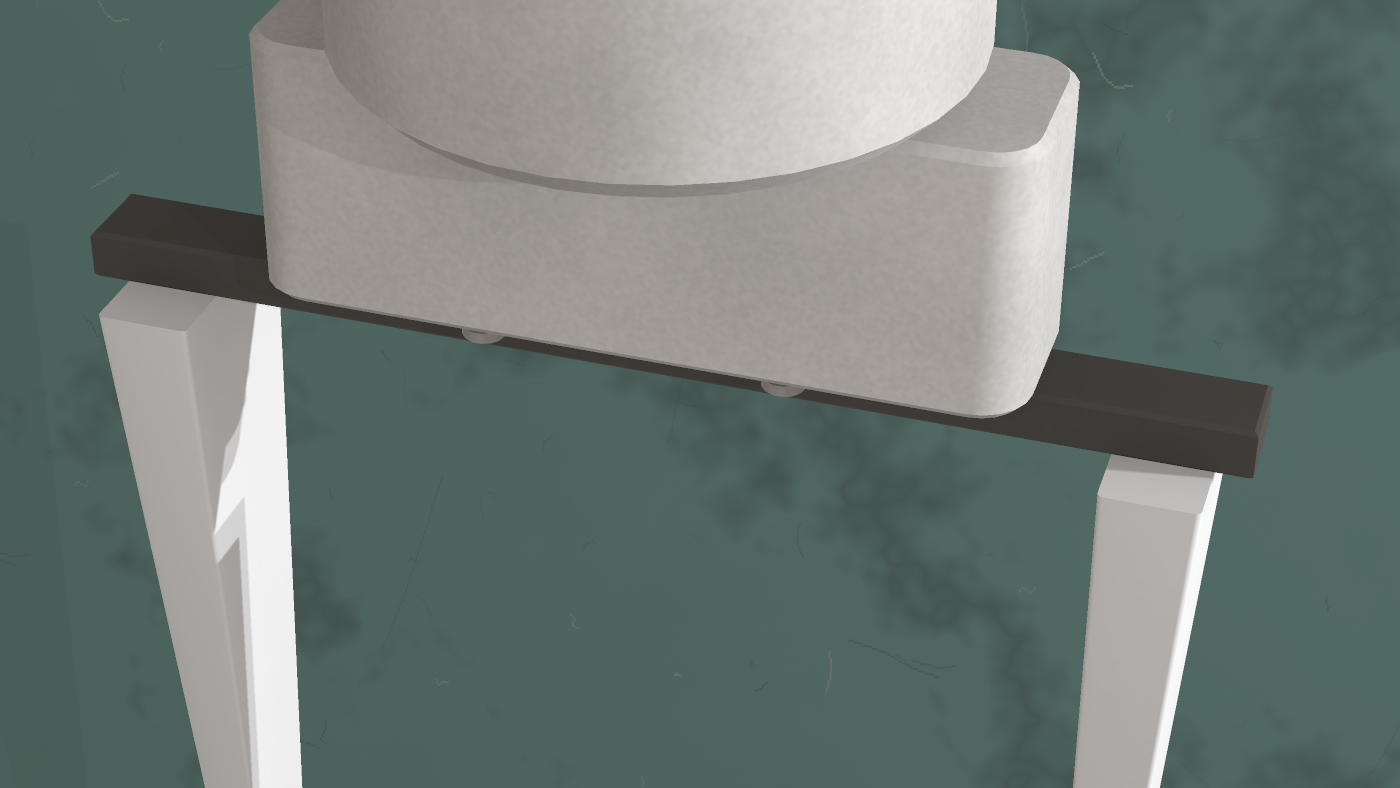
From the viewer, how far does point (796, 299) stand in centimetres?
31.2

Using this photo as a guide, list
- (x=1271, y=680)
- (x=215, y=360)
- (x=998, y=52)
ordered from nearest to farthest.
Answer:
(x=998, y=52) → (x=215, y=360) → (x=1271, y=680)

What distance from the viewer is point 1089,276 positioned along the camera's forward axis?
2.488ft

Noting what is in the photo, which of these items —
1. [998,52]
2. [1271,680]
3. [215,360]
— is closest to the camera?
[998,52]

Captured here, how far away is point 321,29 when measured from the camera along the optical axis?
12.55 inches

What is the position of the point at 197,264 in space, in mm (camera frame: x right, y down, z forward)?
(-57, -15, 343)

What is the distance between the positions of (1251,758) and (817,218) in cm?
50.4

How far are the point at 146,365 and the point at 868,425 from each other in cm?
45.5

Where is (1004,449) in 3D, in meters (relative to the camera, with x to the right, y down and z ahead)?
(0.078, 0.014, 0.777)

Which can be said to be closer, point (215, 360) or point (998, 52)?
point (998, 52)

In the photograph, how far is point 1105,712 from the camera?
33.0 cm

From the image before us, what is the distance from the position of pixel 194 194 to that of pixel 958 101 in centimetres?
55.0

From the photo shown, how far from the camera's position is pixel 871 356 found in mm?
313

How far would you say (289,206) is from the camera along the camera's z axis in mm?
325

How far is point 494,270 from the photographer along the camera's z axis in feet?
1.05

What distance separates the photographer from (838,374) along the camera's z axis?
315mm

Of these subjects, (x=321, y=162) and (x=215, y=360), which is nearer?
(x=321, y=162)

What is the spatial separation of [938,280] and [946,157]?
0.046 ft

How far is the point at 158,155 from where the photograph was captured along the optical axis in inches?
32.44

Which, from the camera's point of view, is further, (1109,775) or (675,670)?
(675,670)

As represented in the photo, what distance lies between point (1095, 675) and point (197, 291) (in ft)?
0.36

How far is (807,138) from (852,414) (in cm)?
50.2

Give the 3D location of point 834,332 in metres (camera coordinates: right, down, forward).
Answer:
(0.014, -0.006, 0.312)
